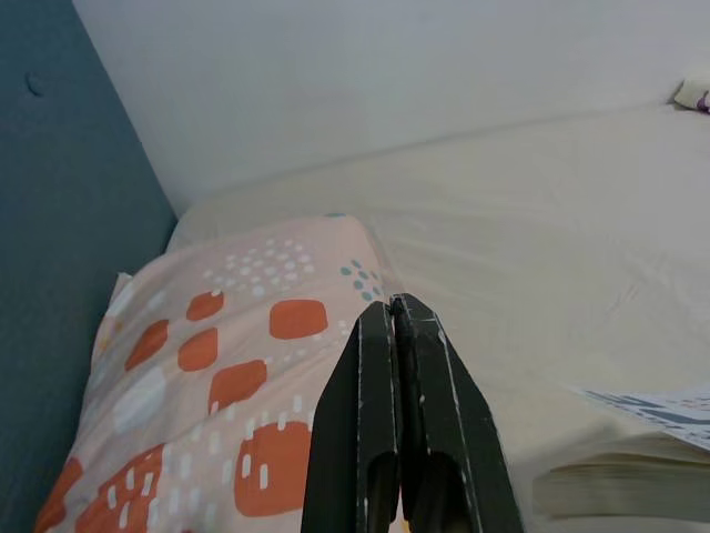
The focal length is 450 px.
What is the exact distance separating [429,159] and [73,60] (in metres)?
0.588

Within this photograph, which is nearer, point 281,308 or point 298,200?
point 281,308

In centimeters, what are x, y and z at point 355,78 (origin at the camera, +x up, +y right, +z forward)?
(33.6, -0.7, 82.8)

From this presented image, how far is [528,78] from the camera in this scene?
882 mm

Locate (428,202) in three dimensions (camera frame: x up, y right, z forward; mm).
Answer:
(104, 117, 776)

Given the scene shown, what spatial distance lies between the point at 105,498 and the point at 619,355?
19.72 inches

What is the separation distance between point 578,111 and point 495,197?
13.94 inches

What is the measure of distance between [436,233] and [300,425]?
0.434 meters

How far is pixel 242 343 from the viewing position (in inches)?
17.17

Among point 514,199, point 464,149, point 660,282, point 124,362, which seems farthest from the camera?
point 464,149

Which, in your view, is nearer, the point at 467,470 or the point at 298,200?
the point at 467,470

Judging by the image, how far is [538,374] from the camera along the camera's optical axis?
1.620 ft

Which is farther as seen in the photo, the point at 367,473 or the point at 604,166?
the point at 604,166

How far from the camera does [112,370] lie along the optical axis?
0.467m

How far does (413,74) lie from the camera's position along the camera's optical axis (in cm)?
84.2

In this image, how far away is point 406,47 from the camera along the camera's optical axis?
813mm

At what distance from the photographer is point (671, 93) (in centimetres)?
95.0

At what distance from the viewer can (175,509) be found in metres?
0.321

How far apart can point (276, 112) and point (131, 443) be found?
63.1cm

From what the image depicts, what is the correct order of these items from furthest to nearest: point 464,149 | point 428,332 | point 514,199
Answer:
point 464,149
point 514,199
point 428,332

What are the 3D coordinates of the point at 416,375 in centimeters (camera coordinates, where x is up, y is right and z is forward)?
(-1.9, 0.9, 7.6)

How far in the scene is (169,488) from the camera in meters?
0.332

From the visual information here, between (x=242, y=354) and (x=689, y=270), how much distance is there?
555 millimetres
